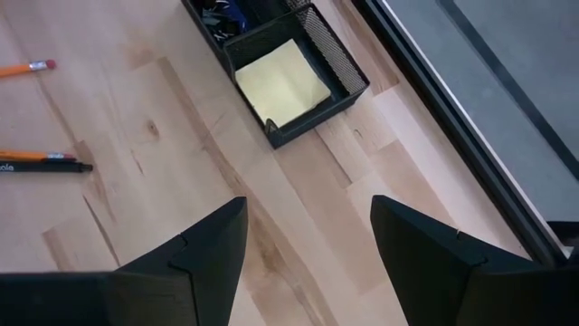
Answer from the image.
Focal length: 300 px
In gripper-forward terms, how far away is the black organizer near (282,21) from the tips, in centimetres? 23.5 centimetres.
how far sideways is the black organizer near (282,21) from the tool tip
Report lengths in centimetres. 1.8 centimetres to the left.
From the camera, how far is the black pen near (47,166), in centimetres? 27.2 centimetres.
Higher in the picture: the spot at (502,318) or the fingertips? The fingertips.
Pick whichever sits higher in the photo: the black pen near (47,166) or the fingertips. The black pen near (47,166).
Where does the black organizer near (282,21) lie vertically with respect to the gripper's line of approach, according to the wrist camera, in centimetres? 8.5 centimetres up.
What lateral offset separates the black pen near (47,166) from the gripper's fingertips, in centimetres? 23.6 centimetres to the left.
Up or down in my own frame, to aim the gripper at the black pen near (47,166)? Down.
